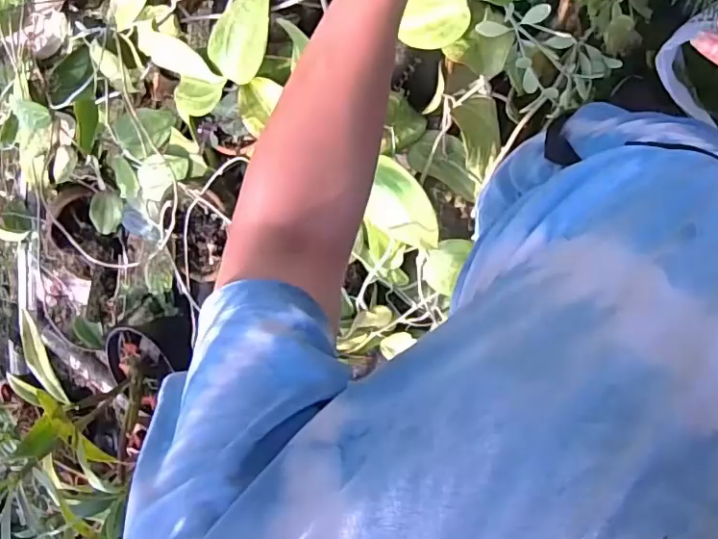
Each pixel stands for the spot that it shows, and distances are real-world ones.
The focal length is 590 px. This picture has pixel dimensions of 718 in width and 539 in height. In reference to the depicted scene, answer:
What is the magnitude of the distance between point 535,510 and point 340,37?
1.022 feet

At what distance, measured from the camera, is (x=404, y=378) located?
27.6 cm

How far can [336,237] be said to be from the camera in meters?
0.37

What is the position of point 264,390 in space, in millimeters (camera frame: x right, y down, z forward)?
(-46, 57, 278)

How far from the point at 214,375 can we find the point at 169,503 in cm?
7.6

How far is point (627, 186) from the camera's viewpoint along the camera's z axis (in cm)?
34.8

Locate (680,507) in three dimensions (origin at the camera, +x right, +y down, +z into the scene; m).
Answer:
(0.099, 0.079, 0.159)

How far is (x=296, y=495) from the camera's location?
228mm

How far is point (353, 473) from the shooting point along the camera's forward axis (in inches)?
9.23

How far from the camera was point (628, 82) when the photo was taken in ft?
3.78

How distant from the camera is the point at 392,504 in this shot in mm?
206

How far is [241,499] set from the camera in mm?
227

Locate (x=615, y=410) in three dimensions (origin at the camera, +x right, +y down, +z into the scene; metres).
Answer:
(0.091, 0.053, 0.197)

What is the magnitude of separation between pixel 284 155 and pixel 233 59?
13.99 inches

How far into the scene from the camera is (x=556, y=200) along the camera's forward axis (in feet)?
1.27
